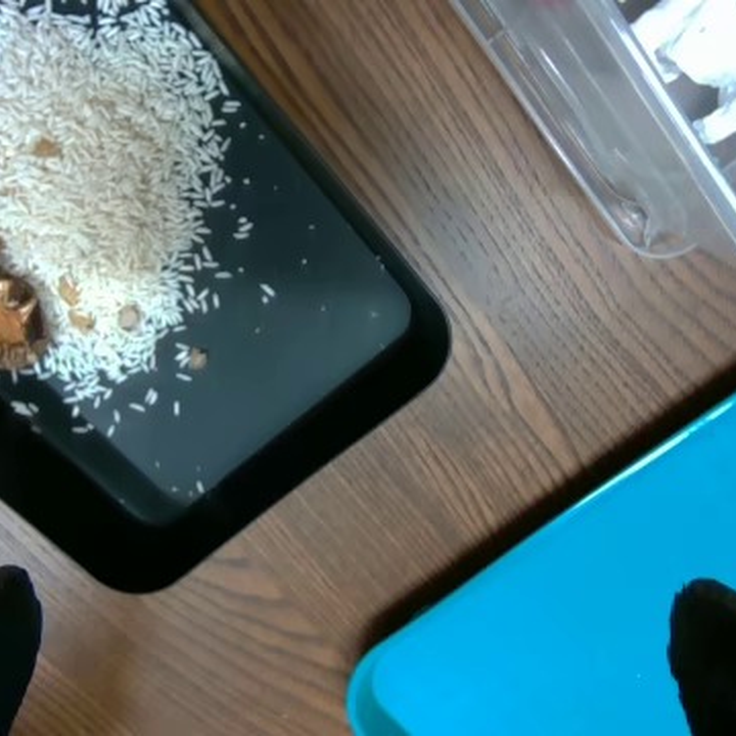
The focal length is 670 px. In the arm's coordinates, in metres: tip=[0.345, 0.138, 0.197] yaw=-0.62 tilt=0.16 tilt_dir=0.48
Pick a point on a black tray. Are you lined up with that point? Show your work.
Black tray: at (326, 356)
Spot straight below the gripper: (324, 303)
Offset right in the picture ≈ 0.000 m
Offset up in the picture ≈ -0.024 m
Picture right, in the arm's axes = (cos(yaw), sin(yaw)) = (cos(-0.62), sin(-0.62)) = (0.814, -0.581)
Picture up, in the arm's axes = (-sin(yaw), cos(yaw)) = (0.581, 0.814)
Move = offset right * picture right + offset up * picture up = 0.000 * (0.814, -0.581) + (-0.024) * (0.581, 0.814) = (-0.014, -0.020) m
Goal = tip + move = (0.345, 0.138) + (-0.014, -0.020) = (0.331, 0.118) m
Length of the move = sqrt((-0.014)^2 + (-0.020)^2) = 0.024 m
Lined up (within 0.02 m)? 0.024 >= 0.02, so no
